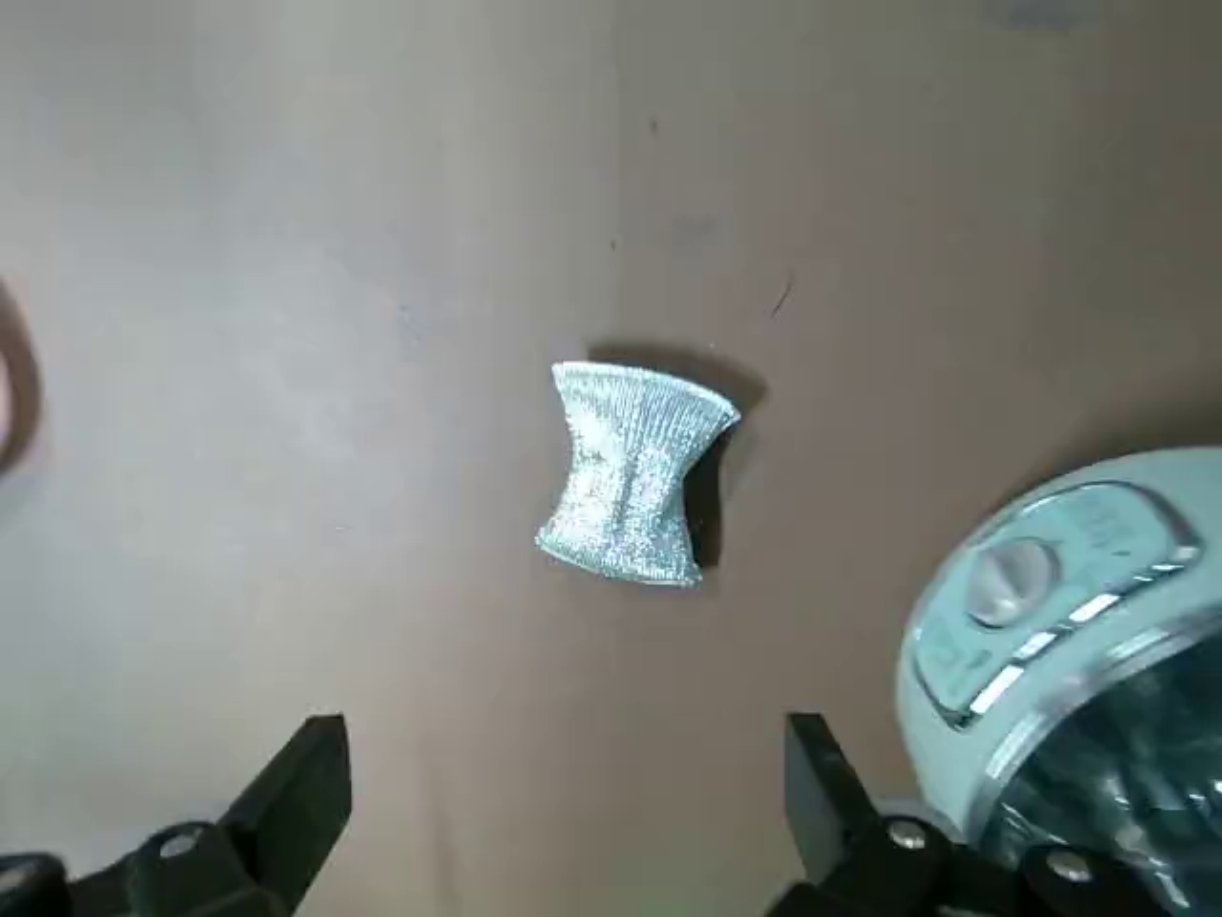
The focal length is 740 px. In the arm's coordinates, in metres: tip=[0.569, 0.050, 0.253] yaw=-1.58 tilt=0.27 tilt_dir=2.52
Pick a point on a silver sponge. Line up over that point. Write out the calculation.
Silver sponge: at (642, 425)
Spot straight below the gripper: (670, 423)
Error right in the picture ≈ -0.014 m
Error up in the picture ≈ -0.001 m
Picture right, in the arm's axes = (cos(yaw), sin(yaw)) = (cos(-1.58), sin(-1.58)) = (-0.009, -1.000)
Picture up, in the arm's axes = (-sin(yaw), cos(yaw)) = (1.000, -0.009)
Move = error right × picture right + error up × picture up = -0.014 × (-0.009, -1.000) + (-0.001) × (1.000, -0.009) = (-0.001, 0.014) m
New position = tip + move = (0.569, 0.050) + (-0.001, 0.014) = (0.568, 0.064) m
Length of the move = √((-0.001)² + 0.014²) = 0.014 m
Lined up to begin with (within 0.02 m)? 0.014 < 0.02, so yes
